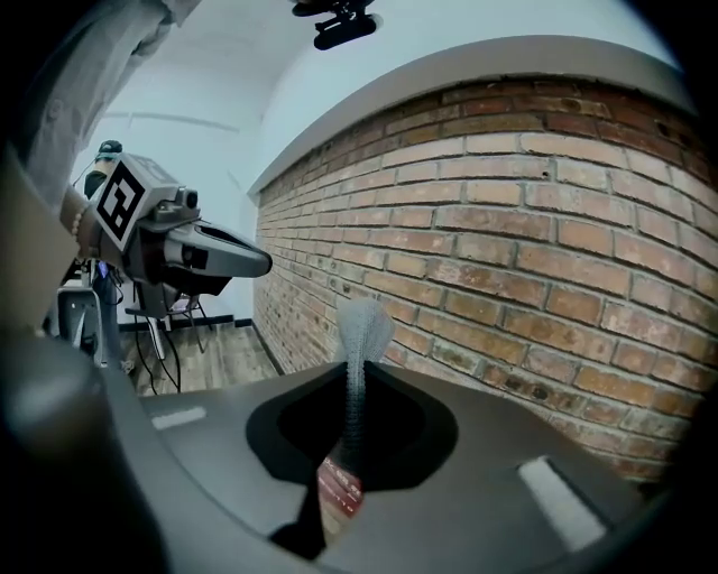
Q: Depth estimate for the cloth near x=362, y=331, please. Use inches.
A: 4.2
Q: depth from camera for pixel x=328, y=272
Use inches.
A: 25.1
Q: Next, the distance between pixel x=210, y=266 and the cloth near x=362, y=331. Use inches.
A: 5.8
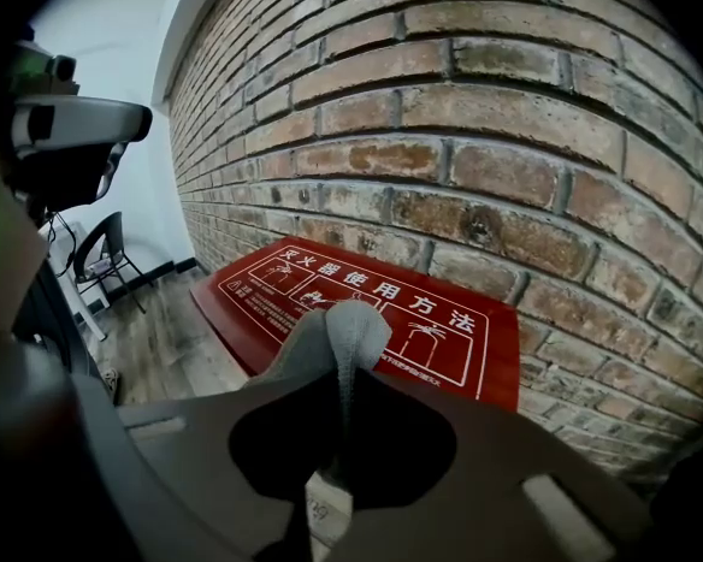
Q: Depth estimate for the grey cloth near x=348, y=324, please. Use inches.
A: 4.2
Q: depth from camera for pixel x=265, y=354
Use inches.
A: 5.0
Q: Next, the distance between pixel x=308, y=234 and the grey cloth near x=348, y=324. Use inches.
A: 10.2
